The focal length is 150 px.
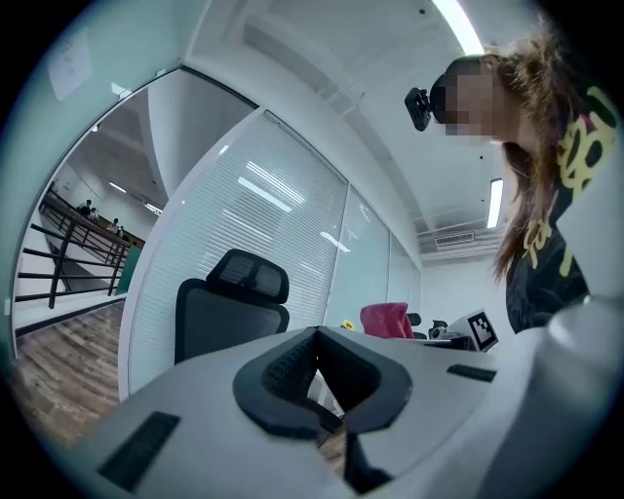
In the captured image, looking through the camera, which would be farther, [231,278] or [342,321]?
[342,321]

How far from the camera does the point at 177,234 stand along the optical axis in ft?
1.77

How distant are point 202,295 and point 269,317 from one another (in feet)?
1.09

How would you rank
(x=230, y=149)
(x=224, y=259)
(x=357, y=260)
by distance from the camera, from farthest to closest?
1. (x=357, y=260)
2. (x=230, y=149)
3. (x=224, y=259)

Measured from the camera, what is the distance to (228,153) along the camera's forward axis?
74.3 centimetres

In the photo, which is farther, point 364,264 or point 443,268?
point 443,268

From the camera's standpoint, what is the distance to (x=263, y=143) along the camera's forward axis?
0.92m

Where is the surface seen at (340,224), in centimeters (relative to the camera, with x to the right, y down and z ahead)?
(23.9, -24.6, 134.3)

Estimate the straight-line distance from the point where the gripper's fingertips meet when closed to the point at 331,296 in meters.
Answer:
1.06

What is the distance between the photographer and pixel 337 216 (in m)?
1.34

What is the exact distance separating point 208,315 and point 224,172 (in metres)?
0.77

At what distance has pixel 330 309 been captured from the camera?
42.61 inches

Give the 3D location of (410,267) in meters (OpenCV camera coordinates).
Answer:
(2.008, 0.346, 2.757)

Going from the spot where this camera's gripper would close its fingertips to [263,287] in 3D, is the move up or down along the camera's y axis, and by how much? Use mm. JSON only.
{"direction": "down", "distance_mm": 111}

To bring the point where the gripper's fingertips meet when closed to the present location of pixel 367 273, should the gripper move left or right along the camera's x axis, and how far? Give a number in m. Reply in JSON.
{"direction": "right", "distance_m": 0.547}

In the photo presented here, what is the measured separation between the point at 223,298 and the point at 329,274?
77.9cm

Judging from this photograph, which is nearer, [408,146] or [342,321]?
[342,321]

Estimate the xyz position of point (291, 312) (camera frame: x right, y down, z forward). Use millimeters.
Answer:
(-153, 390, 886)

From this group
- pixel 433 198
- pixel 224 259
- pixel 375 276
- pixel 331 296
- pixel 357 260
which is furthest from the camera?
pixel 433 198

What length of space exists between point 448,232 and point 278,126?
3950 mm

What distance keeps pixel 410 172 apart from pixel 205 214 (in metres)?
2.92

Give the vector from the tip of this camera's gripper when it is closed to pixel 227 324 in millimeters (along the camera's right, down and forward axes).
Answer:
(-386, 264, 434)

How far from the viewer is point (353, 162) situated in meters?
1.66

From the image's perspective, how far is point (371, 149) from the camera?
2.02 m

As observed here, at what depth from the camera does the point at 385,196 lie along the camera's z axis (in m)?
2.20

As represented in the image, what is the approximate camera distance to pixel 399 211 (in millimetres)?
2588

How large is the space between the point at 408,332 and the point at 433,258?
13.635 ft
